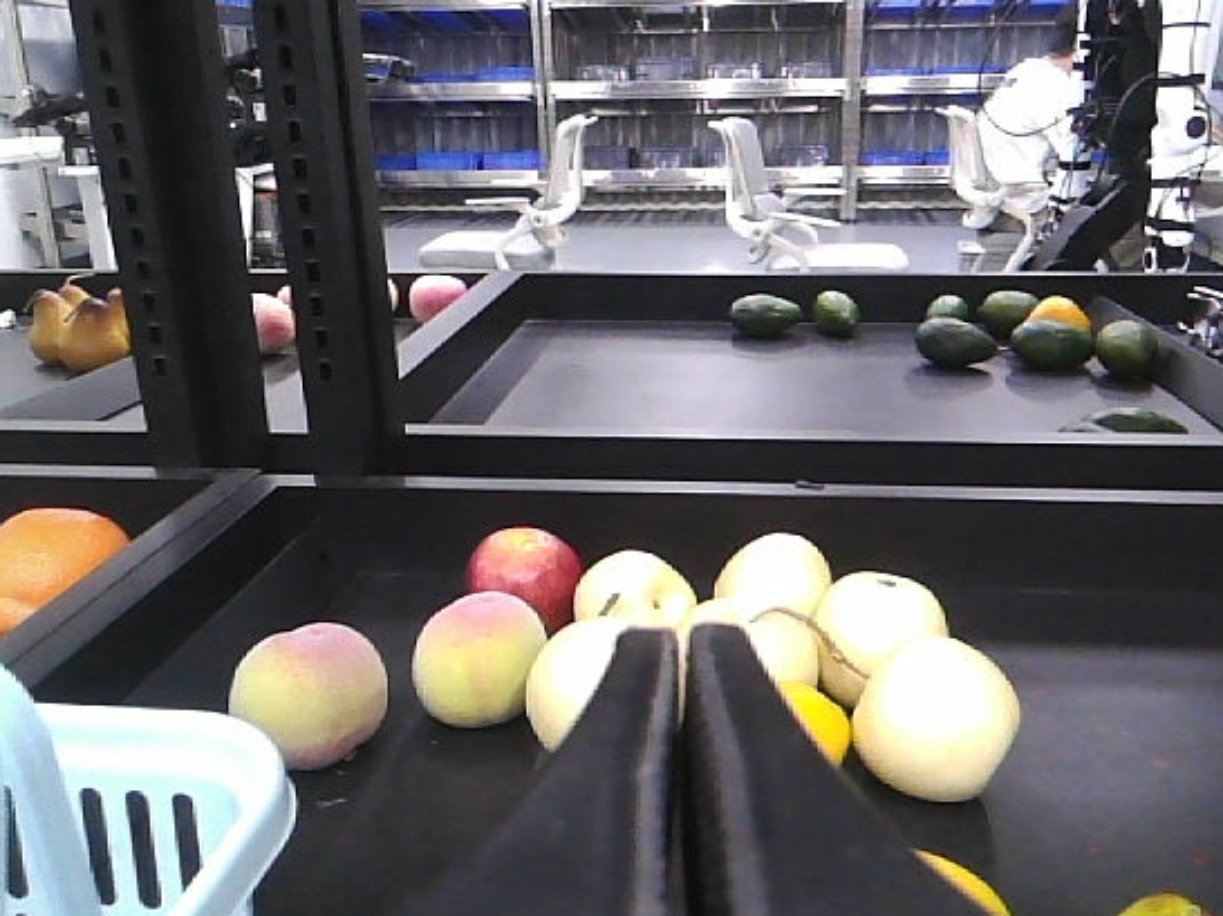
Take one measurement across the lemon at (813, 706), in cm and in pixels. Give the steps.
Physical span ≈ 4.1 cm
Edges: (795, 682), (846, 750)
Apparent span = √((846 - 795)² + (750 - 682)²) = 85 px
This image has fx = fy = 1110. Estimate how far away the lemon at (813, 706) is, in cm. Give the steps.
Depth = focal length × physical span / apparent span = 1110 × 4.1 / 85 = 53.5 cm
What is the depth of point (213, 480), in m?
0.83
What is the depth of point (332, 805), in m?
0.57
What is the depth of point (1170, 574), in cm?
77.1
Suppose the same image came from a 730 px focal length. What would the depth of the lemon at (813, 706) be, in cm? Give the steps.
Depth = focal length × physical span / apparent span = 730 × 4.1 / 85 = 35.2 cm
